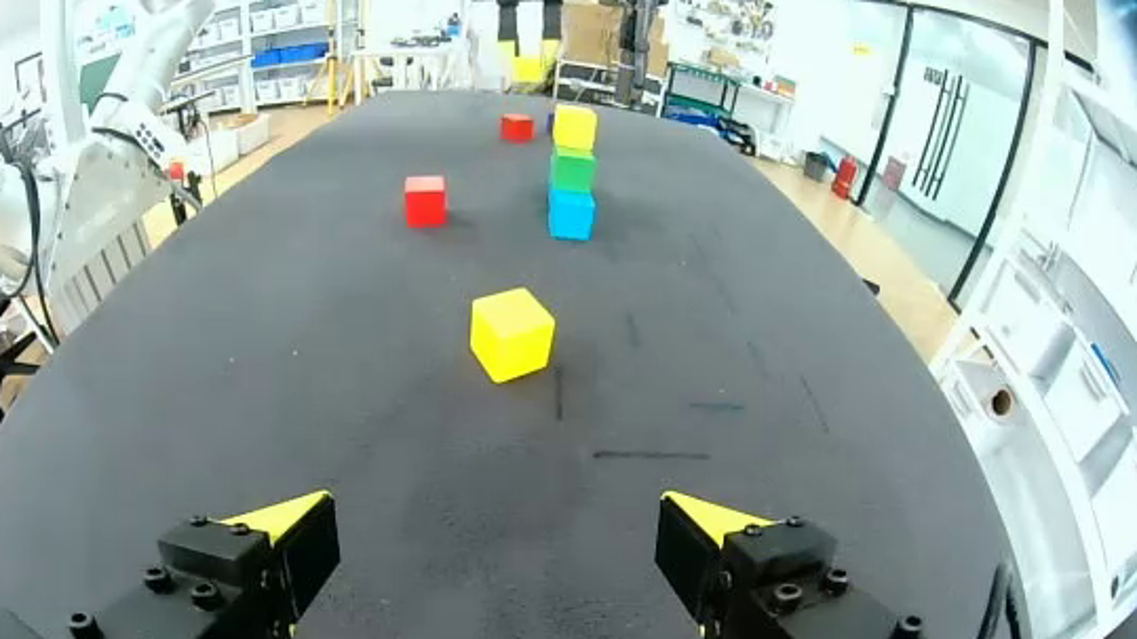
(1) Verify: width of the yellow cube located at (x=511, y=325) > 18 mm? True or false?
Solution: True
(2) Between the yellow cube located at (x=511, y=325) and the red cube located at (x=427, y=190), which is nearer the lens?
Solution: The yellow cube
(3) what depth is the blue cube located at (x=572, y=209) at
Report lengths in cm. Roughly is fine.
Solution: 32 cm
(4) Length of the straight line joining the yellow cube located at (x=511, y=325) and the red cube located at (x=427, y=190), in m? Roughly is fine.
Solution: 0.17 m
